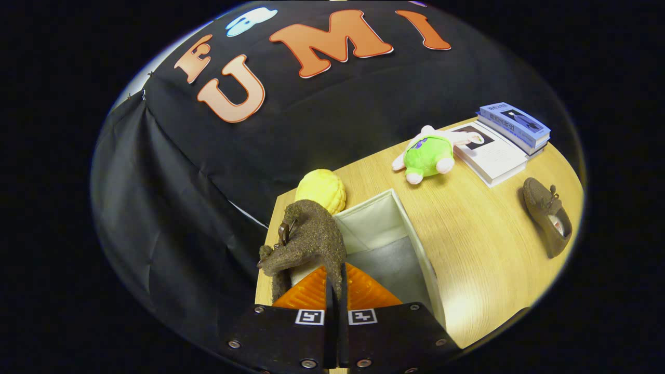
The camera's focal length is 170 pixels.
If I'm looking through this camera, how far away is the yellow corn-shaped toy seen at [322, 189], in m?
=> Around 0.447 m.
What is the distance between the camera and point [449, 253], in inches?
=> That's 10.0 in.
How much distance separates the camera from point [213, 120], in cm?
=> I'd say 54.4 cm.
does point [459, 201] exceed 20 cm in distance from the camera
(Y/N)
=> Y
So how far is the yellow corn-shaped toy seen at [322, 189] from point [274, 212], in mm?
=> Approximately 344 mm.
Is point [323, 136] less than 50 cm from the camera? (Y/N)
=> N
